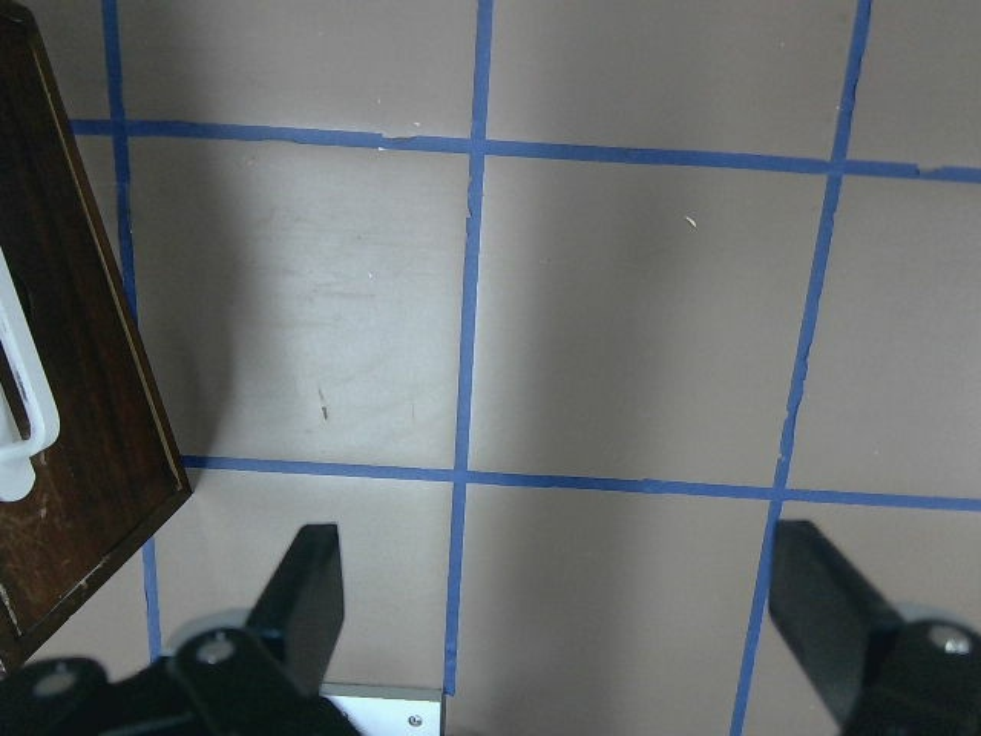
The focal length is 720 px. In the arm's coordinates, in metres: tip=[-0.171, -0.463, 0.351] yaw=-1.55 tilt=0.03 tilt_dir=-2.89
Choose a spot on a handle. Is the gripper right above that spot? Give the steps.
Handle: at (19, 451)
Spot straight below the gripper: (526, 302)
Gap right in the picture ~ -0.251 m
Gap up in the picture ~ -0.044 m
Picture right, in the arm's axes = (cos(yaw), sin(yaw)) = (cos(-1.55), sin(-1.55)) = (0.021, -1.000)
Picture up, in the arm's axes = (-sin(yaw), cos(yaw)) = (1.000, 0.021)
Move = gap right * picture right + gap up * picture up = -0.251 * (0.021, -1.000) + (-0.044) * (1.000, 0.021) = (-0.049, 0.250) m
Target = tip + move = (-0.171, -0.463) + (-0.049, 0.250) = (-0.220, -0.213) m
Distance to move = sqrt((-0.049)**2 + 0.250**2) = 0.255 m
Lined up (within 0.02 m)? 0.255 >= 0.02, so no
